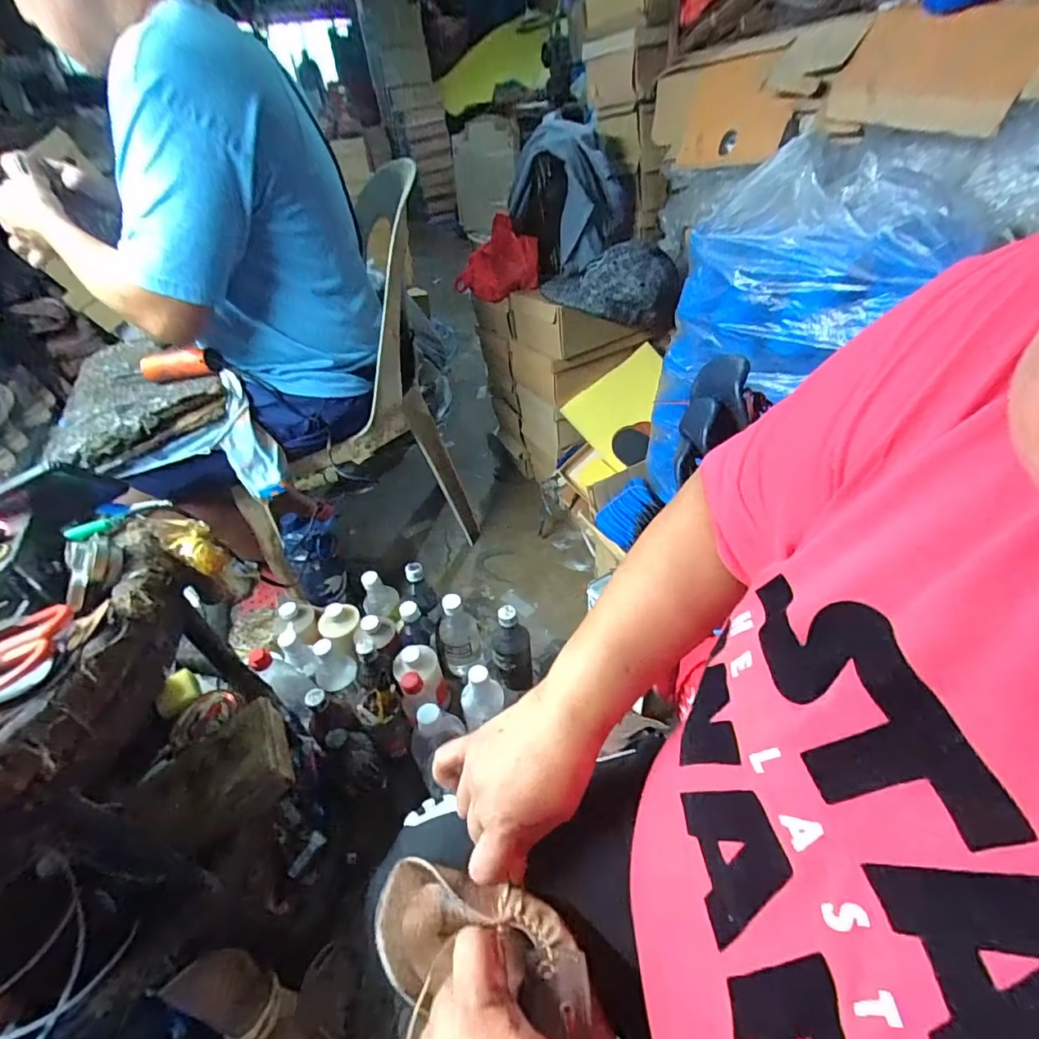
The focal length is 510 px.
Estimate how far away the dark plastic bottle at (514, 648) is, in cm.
88.9
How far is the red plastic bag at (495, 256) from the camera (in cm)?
104.9
